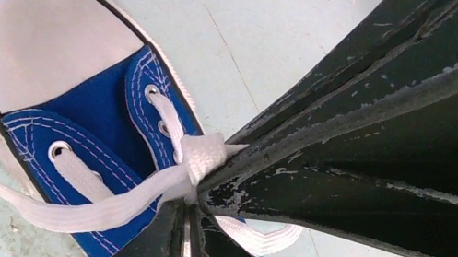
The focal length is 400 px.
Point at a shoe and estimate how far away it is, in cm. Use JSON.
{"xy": [103, 147], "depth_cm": 16.0}
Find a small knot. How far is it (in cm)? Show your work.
Position in the image: (204, 148)
Edge pixels: (182, 161), (227, 157)
Apparent size = √((227 - 182)² + (161 - 157)²) = 45 px
Actual size ≈ 1.2 cm
Distance from the camera = focal length × actual size / apparent size = 400 × 1.2 / 45 = 10.7 cm
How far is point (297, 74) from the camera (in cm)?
25.8
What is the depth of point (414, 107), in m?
0.073
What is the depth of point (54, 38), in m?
0.161
